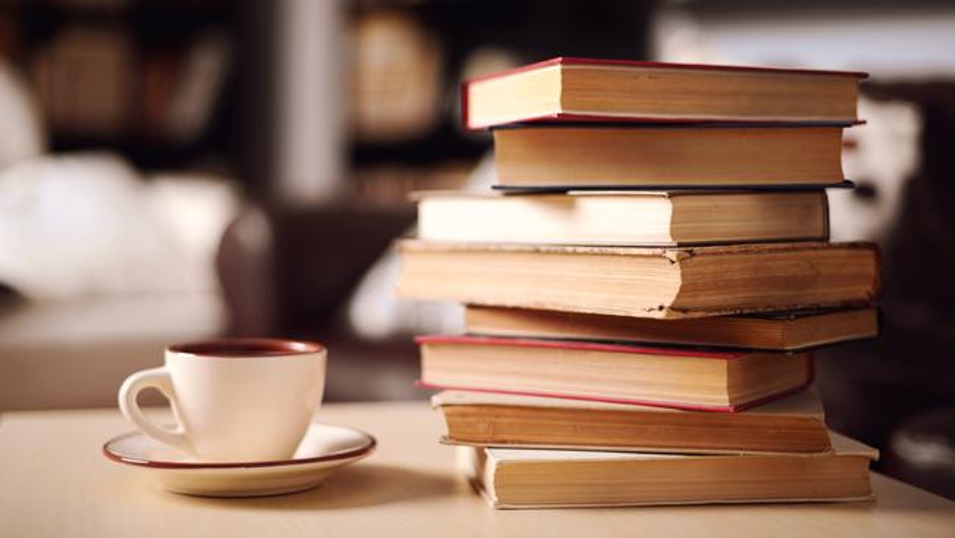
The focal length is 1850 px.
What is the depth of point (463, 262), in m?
1.037
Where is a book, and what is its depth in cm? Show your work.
Location: (644, 275)
Endpoints: (401, 275), (877, 280)
Size in pixels = √((877 - 401)² + (280 - 275)²) = 476 px
Real size ≈ 25.4 cm
Distance from the camera = focal length · real size / size in pixels = 1850 · 25.4 / 476 = 98.7 cm
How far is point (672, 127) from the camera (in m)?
0.991
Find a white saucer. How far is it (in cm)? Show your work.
Location: (244, 474)
Endpoints: (106, 456), (373, 447)
Size in pixels = √((373 - 106)² + (456 - 447)²) = 267 px
Real size ≈ 14.0 cm
Distance from the camera = focal length · real size / size in pixels = 1850 · 14.0 / 267 = 97.0 cm
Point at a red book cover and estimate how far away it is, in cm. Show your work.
Location: (608, 350)
Endpoints: (415, 338), (811, 382)
Size in pixels = √((811 - 415)² + (382 - 338)²) = 398 px
Real size ≈ 21.6 cm
Distance from the camera = focal length · real size / size in pixels = 1850 · 21.6 / 398 = 100.4 cm
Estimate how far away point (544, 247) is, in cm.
99.1
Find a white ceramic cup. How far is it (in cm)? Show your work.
Location: (234, 397)
Endpoints: (119, 407), (323, 390)
Size in pixels = √((323 - 119)² + (407 - 390)²) = 205 px
Real size ≈ 10.8 cm
Distance from the camera = focal length · real size / size in pixels = 1850 · 10.8 / 205 = 97.5 cm
